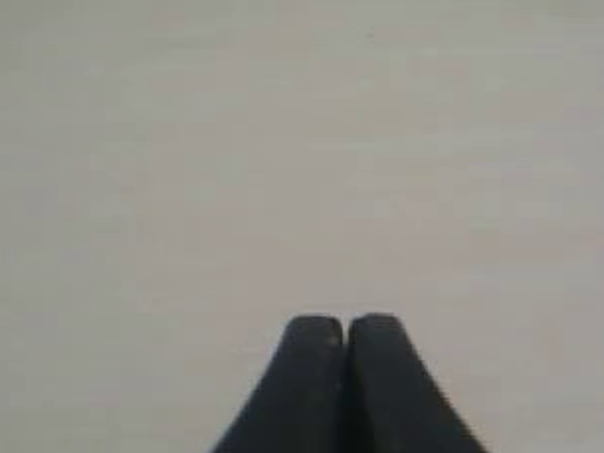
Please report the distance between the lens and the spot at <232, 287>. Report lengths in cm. 40.1 cm
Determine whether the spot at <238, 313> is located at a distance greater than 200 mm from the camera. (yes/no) Yes
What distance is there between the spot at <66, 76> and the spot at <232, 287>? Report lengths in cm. 20.5 cm
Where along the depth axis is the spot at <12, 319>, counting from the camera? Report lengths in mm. 394 mm
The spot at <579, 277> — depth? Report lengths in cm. 39.3 cm
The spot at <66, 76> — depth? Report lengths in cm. 54.1 cm
